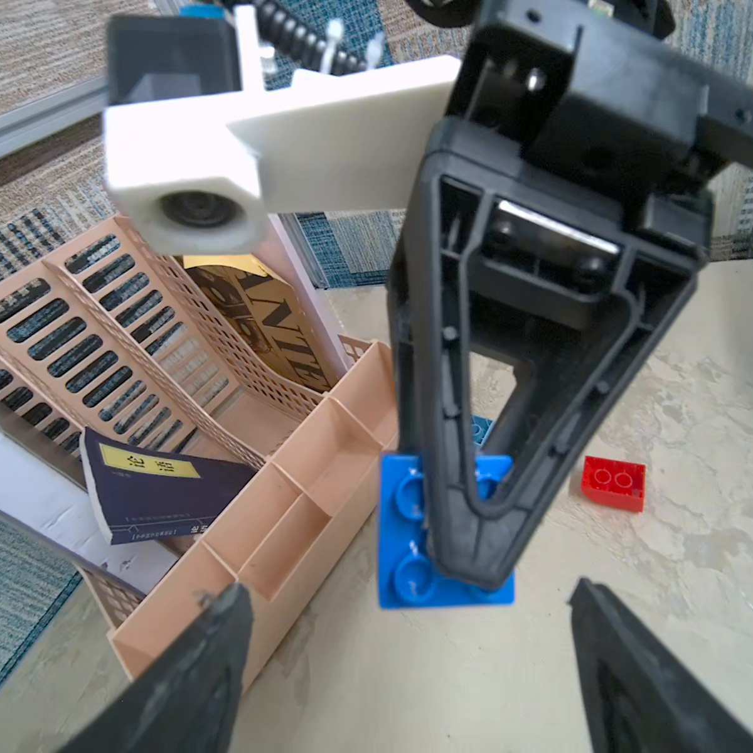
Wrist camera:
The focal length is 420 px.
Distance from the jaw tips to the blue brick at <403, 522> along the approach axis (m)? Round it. Around 0.01 metres
